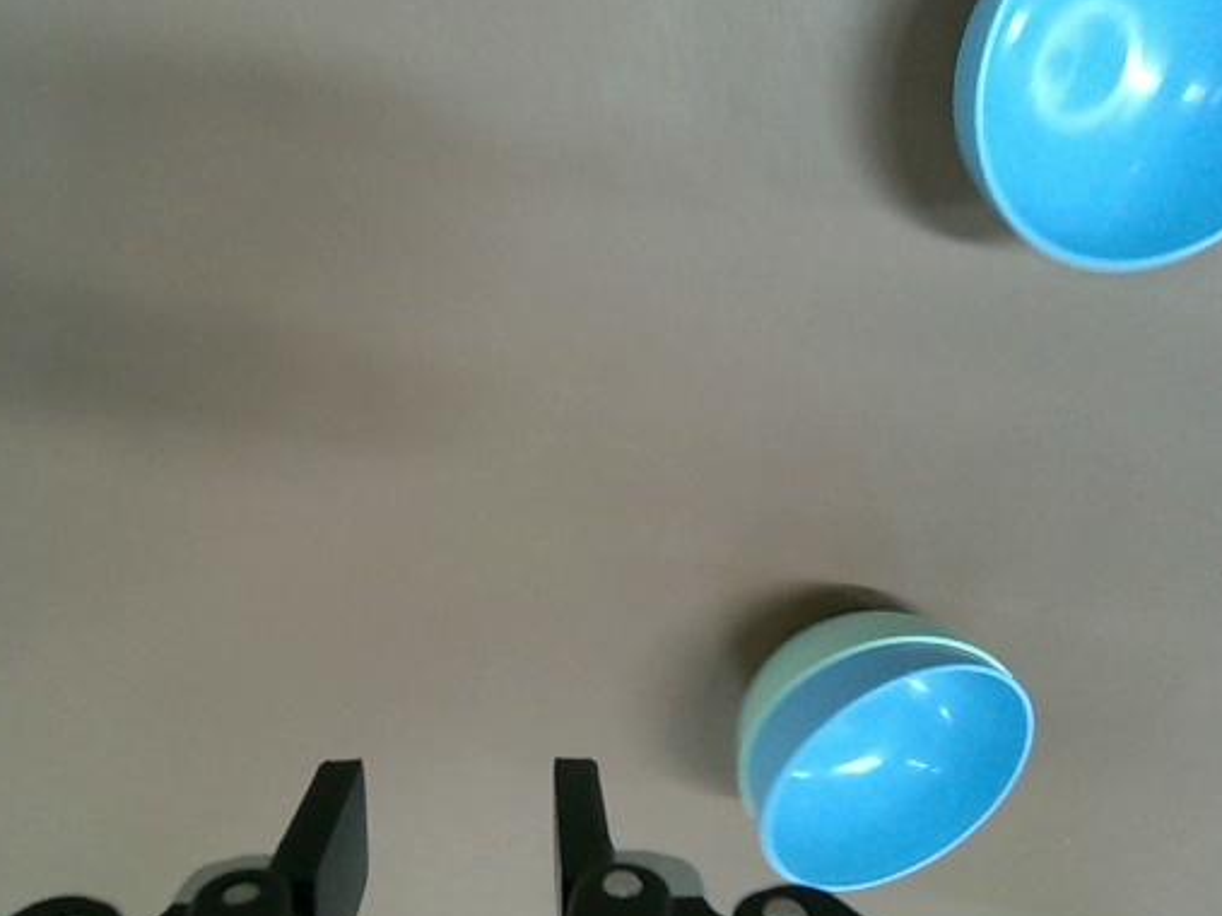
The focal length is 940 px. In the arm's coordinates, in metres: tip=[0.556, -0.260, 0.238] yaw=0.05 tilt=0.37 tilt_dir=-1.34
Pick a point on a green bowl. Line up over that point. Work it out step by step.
Green bowl: at (784, 688)
Going straight down, the gripper lands at: (447, 349)
Gap right in the picture ≈ 0.140 m
Gap up in the picture ≈ -0.145 m
Picture right, in the arm's axes = (cos(yaw), sin(yaw)) = (cos(0.05), sin(0.05)) = (0.999, 0.050)
Picture up, in the arm's axes = (-sin(yaw), cos(yaw)) = (-0.050, 0.999)
Move = gap right × picture right + gap up × picture up = 0.140 × (0.999, 0.050) + (-0.145) × (-0.050, 0.999) = (0.147, -0.138) m
Goal = tip + move = (0.556, -0.260) + (0.147, -0.138) = (0.703, -0.398) m
Distance to move = √(0.147² + (-0.138)²) = 0.202 m
Lined up before the move (within 0.02 m)? 0.202 ≥ 0.02, so no
